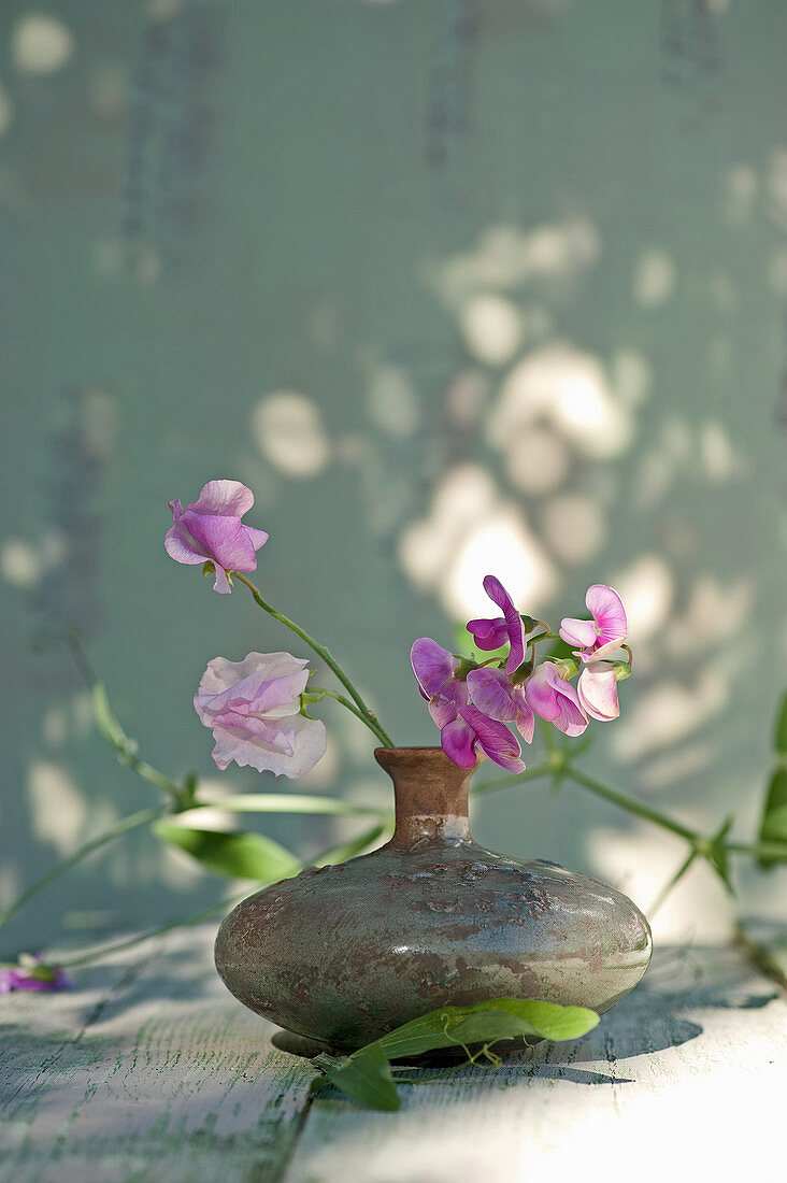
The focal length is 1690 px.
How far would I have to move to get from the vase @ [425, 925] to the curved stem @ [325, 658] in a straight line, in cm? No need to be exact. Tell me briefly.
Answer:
The direct distance between the vase @ [425, 925] and the curved stem @ [325, 658] works out to 7 centimeters.
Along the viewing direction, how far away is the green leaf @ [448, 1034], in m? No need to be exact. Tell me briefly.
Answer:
The green leaf @ [448, 1034] is at a depth of 0.43 meters.
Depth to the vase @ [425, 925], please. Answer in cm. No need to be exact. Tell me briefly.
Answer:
The vase @ [425, 925] appears at a camera distance of 44 centimeters.
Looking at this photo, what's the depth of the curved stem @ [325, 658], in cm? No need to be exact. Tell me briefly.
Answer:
The distance from the camera to the curved stem @ [325, 658] is 45 centimeters.
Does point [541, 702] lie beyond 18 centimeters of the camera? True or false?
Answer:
True
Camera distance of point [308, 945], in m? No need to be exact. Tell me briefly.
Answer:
The distance between the lens and point [308, 945] is 0.45 meters.
